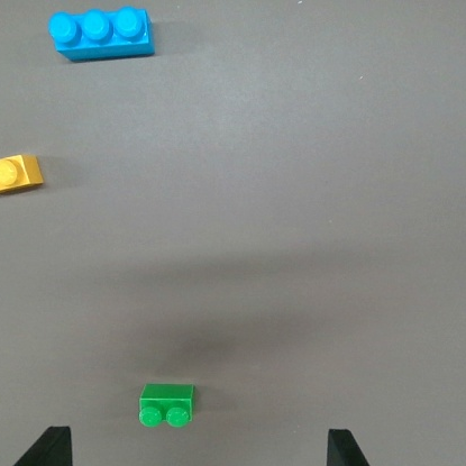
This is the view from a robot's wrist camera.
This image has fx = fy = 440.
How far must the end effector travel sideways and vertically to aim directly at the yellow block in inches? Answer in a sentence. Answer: Translate 8.5 inches left and 5.6 inches up.
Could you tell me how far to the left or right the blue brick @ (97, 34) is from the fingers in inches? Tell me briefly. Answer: Should be 4.7 inches left.
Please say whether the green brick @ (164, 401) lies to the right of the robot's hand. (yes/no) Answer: No.
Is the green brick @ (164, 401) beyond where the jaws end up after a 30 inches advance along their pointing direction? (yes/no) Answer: No.
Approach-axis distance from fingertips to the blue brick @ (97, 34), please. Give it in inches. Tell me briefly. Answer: 11.0 inches ahead.
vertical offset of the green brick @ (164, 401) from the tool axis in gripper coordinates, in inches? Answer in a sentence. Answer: It's 5.0 inches down.
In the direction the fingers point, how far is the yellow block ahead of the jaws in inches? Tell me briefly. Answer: About 11.9 inches, forward only.
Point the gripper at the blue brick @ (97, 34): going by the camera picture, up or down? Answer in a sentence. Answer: It's up.
